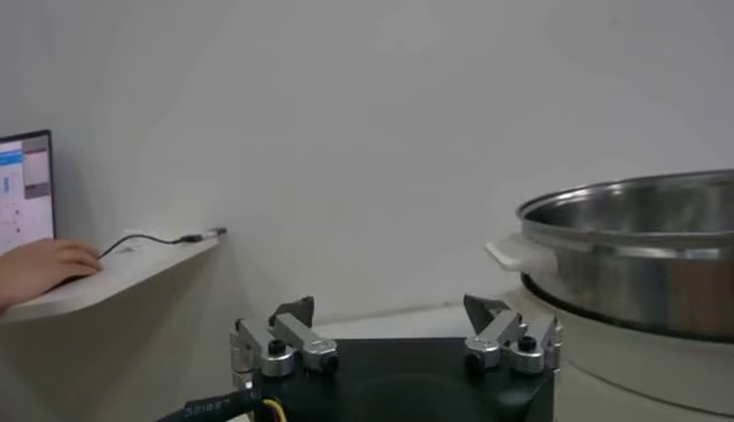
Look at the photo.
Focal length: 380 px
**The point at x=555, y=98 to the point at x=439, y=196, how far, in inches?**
approx. 10.5 inches

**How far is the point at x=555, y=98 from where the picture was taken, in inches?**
approx. 26.2 inches

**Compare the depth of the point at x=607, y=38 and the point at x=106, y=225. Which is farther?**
the point at x=106, y=225

